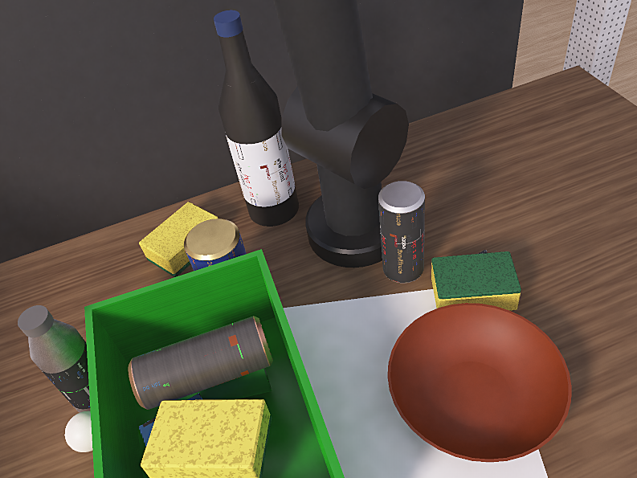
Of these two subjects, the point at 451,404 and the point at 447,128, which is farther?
the point at 447,128

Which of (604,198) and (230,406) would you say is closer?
(230,406)

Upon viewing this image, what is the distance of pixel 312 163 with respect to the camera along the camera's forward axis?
37.12 inches

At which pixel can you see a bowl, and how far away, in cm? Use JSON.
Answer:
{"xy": [479, 382], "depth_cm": 64.6}

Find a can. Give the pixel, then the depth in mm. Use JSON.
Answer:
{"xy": [199, 362], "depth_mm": 566}

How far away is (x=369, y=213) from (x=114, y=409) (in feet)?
1.226

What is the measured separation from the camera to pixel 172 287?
2.125 feet

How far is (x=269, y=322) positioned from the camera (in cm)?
73.7

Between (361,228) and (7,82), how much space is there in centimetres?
58.3

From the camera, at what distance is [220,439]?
52.2 centimetres

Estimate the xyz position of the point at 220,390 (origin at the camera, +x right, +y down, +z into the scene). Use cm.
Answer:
(-10.3, 16.0, 62.3)

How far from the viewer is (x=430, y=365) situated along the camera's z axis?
0.664 metres

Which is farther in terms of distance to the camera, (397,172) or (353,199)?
(397,172)

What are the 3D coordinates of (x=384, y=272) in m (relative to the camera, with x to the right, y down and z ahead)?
(0.085, 0.044, 0.765)

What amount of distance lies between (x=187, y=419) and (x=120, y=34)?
627mm

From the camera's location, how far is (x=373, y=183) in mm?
695

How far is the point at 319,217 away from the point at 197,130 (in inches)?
14.79

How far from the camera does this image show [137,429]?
0.659 meters

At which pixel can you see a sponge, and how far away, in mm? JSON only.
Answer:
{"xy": [172, 239], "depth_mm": 810}

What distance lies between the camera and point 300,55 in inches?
22.93
